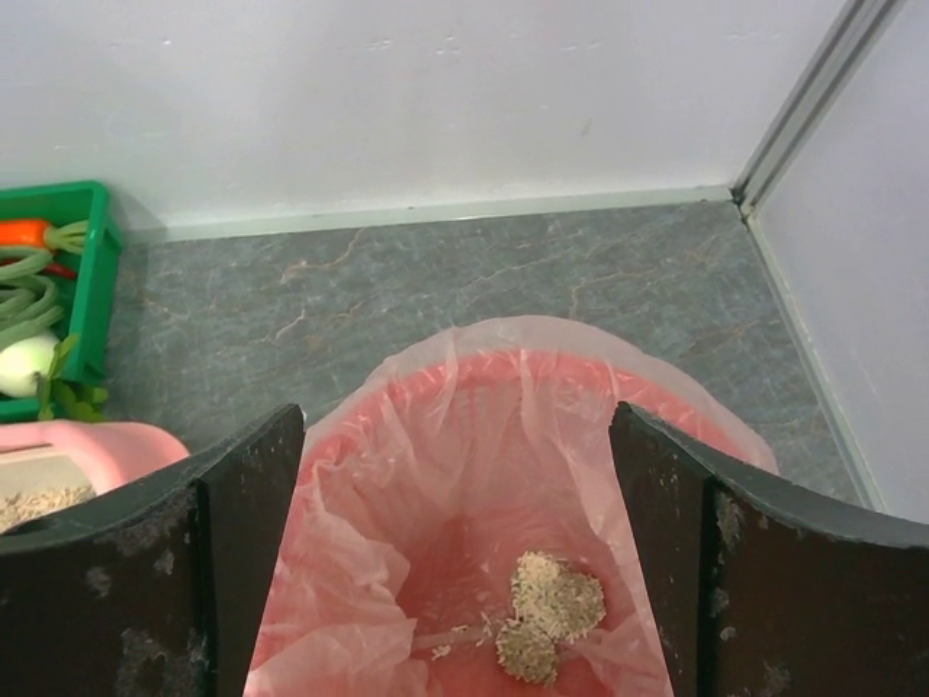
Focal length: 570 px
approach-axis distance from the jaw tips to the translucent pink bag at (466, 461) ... 7.9 cm
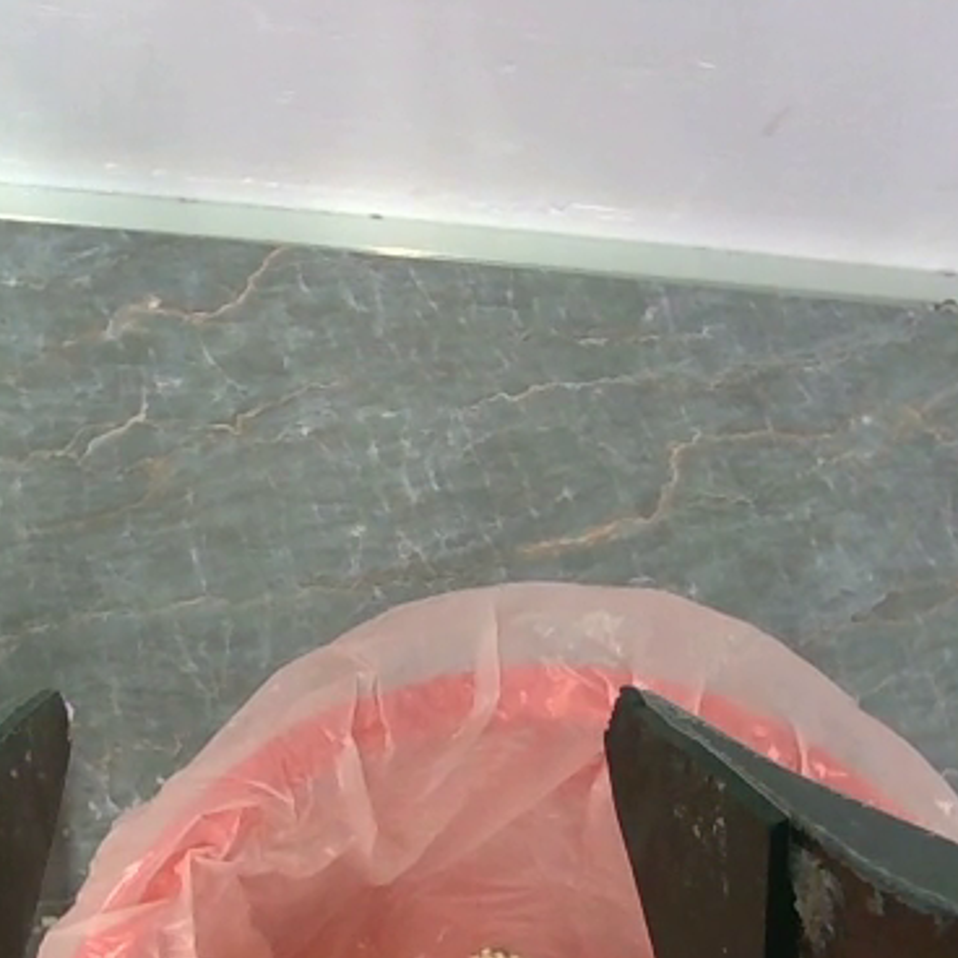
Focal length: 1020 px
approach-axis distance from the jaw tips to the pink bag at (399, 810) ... 4.5 cm
